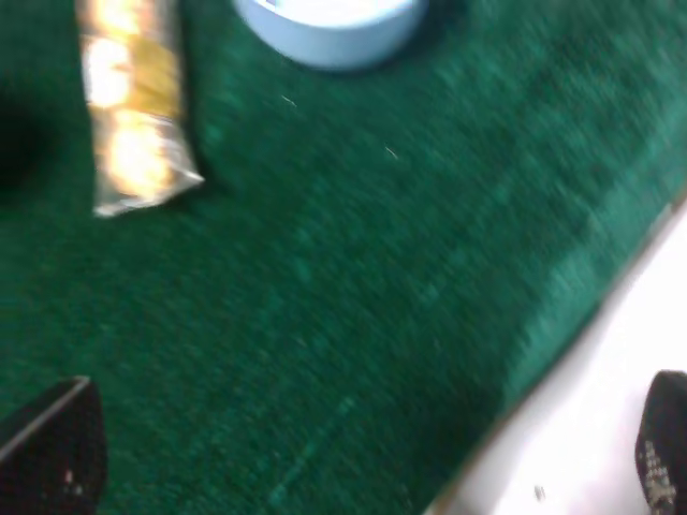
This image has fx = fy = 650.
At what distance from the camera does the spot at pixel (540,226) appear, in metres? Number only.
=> 0.352
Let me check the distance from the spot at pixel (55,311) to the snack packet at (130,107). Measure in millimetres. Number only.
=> 109
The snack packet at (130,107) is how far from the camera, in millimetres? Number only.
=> 326
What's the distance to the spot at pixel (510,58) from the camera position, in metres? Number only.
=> 0.374
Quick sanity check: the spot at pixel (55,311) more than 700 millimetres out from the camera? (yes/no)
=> no
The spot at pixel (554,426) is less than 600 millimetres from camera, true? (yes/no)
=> yes
